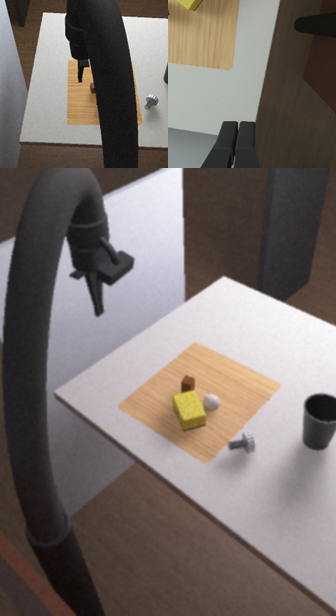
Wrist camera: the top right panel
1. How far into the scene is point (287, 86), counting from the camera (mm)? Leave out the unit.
1353
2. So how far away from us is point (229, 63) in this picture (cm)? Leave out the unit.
43.9
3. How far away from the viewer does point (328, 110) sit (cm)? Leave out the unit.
140.1
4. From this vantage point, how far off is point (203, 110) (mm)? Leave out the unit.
470
